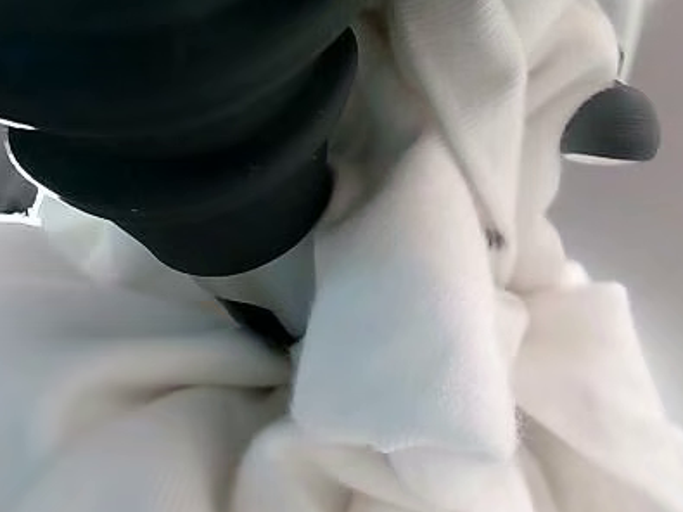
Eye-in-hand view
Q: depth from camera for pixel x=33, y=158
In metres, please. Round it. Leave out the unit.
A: 0.07
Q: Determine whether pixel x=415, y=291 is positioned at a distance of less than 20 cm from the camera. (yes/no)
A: Yes.
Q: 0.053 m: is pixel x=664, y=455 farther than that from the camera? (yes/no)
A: Yes.
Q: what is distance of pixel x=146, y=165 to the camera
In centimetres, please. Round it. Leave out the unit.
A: 7
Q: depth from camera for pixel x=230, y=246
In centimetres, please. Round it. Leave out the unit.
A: 8
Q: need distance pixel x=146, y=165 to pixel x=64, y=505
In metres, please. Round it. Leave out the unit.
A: 0.05
